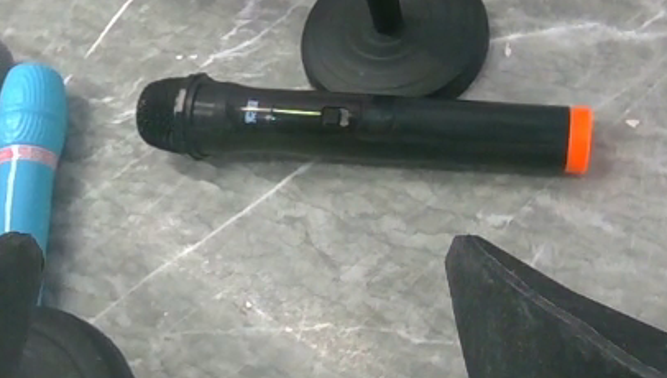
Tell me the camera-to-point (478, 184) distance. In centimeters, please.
38.1 cm

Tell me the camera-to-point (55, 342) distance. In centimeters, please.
27.3 cm

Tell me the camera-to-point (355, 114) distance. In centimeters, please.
37.3 cm

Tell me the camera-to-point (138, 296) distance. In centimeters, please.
39.8 cm

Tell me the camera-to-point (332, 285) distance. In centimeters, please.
37.5 cm

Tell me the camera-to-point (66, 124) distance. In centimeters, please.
46.2 cm

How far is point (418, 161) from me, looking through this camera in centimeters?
37.8 cm

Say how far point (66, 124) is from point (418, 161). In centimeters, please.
24.0 cm

